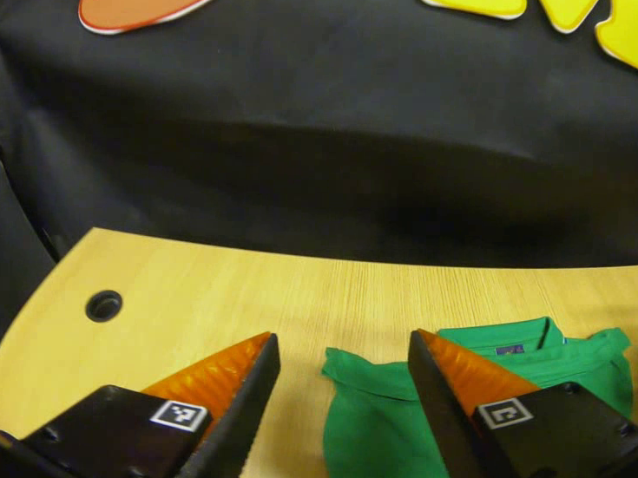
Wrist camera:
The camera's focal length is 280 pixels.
Question: Camera distance of the spot at pixel x=439, y=418, in centimeters?
Answer: Looking through the camera, the spot at pixel x=439, y=418 is about 7.9 centimetres away.

Question: What is the distance between the camera and the spot at pixel x=479, y=418, in centimeters?
Answer: The spot at pixel x=479, y=418 lies at roughly 5.6 centimetres from the camera.

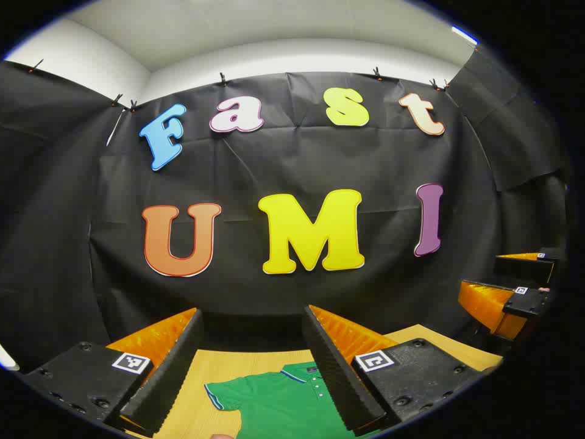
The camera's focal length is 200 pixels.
Question: Camera distance of the wooden table @ x=227, y=366, in centimeters?
Answer: Looking through the camera, the wooden table @ x=227, y=366 is about 38.0 centimetres away.

Question: What is the distance between the camera and the spot at pixel x=320, y=360, in centimeters?
Answer: The spot at pixel x=320, y=360 lies at roughly 9.0 centimetres from the camera.

